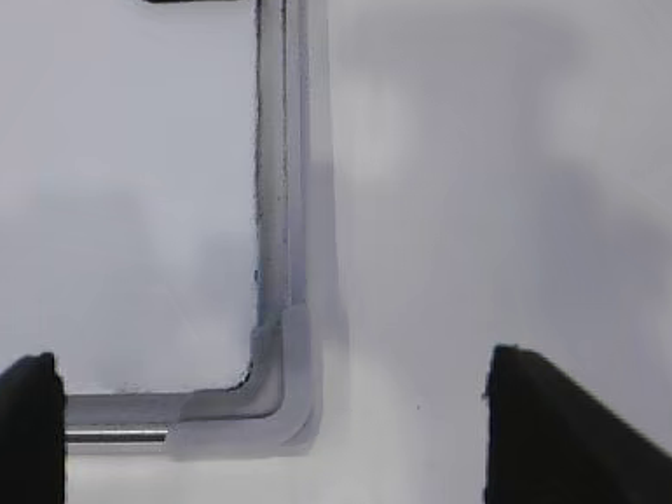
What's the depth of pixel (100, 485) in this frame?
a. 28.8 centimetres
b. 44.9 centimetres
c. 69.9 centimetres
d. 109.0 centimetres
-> a.
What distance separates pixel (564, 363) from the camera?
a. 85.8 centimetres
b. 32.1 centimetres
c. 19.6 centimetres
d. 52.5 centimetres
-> b.
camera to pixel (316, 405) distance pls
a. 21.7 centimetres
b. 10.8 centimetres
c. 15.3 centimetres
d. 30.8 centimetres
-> d.
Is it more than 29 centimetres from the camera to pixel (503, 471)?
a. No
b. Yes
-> a.
